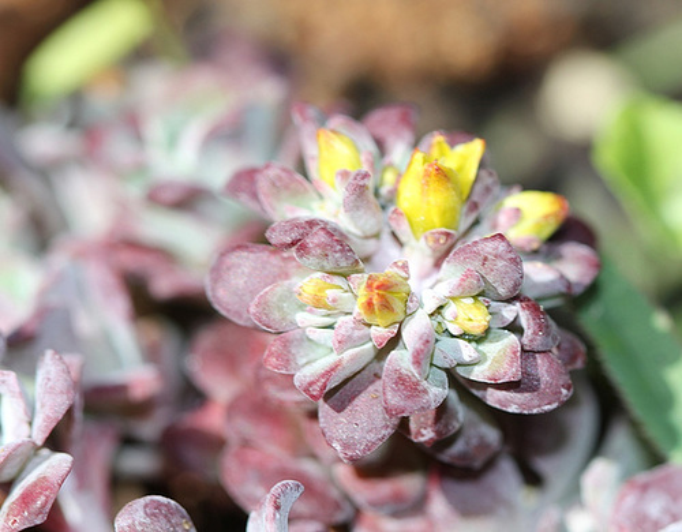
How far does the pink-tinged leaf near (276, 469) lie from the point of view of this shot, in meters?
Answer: About 0.165 meters
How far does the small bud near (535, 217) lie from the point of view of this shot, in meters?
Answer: About 0.151 meters
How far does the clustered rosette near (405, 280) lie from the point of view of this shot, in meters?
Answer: About 0.142 meters
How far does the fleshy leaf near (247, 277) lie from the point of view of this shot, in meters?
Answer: About 0.151 meters
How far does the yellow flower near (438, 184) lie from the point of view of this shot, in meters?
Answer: About 0.143 meters
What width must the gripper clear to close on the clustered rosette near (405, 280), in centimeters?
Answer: About 3.9 centimeters
